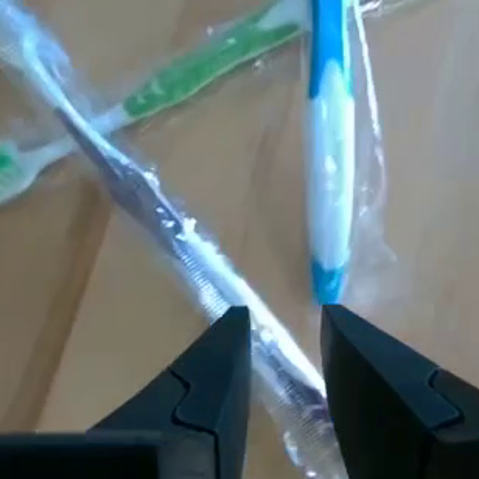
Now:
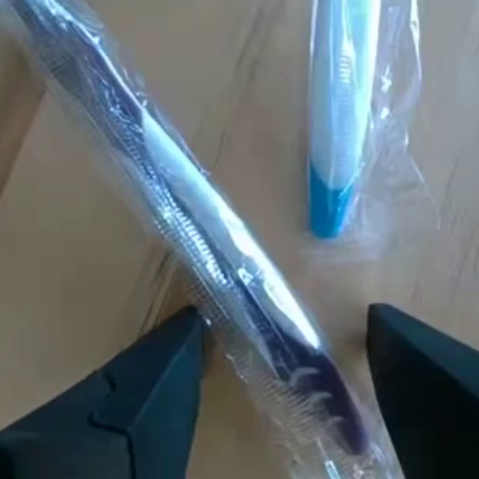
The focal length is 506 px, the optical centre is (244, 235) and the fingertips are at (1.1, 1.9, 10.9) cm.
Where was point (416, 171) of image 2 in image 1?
[390, 254]
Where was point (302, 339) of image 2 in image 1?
[310, 384]
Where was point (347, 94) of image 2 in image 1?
[334, 198]
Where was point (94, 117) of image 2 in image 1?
[150, 231]
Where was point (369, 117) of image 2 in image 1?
[352, 214]
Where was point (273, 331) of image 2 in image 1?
[289, 378]
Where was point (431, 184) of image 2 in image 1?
[404, 260]
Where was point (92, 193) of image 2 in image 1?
[152, 284]
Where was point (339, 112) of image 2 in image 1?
[329, 212]
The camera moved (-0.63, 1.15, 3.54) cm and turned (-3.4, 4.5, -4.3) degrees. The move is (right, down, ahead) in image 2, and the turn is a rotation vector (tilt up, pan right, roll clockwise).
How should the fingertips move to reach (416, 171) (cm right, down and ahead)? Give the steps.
Match in image 1: (390, 254)
Lens distortion: small
Without the rotation = (390, 254) rotated by (3.4, -4.5, 4.3) degrees = (347, 233)
Parallax in x = 347 − 416 = -69 px
Pixels from centre = 347 − 244 = 103 px
Depth = (focal length × move right − pixels from centre × move ahead) ÷ parallax = (506 × (-0.63) − 103 × 3.54) ÷ (-69) = (-318.78 − 364.62) ÷ (-69) = -683.4 ÷ (-69) = 9.9 cm
Right of the camera = (x − centre x) × depth ÷ focal length = (416 − 244) × 9.9 ÷ 506 = 3.4 cm
Down from the camera = (y − centre y) × depth ÷ focal length = (171 − 235) × 9.9 ÷ 506 = -1.3 cm
From the fingertips = (right, down, depth) − fingertips = (3.4, -1.3, 9.9) − (1.1, 1.9, 10.9) = (2.3, -3.2, -1.0) cm
Would closing now pinch that exact spot? no
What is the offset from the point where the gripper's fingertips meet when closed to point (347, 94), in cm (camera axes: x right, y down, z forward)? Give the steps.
Match in image 1: (334, 198)
Lens distortion: small
Without the rotation = (334, 198) rotated by (3.4, -4.5, 4.3) degrees = (298, 174)
Parallax in y = 174 − 94 = 80 px
Pixels from centre = 174 − 235 = -61 px
Depth = (focal length × move down − pixels from centre × move ahead) ÷ parallax = (506 × 1.15 − (-61) × 3.54) ÷ 80 = (581.9 − (-215.94)) ÷ 80 = 797.84 ÷ 80 = 10.0 cm
Right of the camera = (x − centre x) × depth ÷ focal length = (347 − 244) × 10.0 ÷ 506 = 2.0 cm
Down from the camera = (y − centre y) × depth ÷ focal length = (94 − 235) × 10.0 ÷ 506 = -2.8 cm
From the fingertips = (right, down, depth) − fingertips = (2.0, -2.8, 10.0) − (1.1, 1.9, 10.9) = (0.9, -4.7, -0.9) cm
Would closing now pinch that exact spot? no
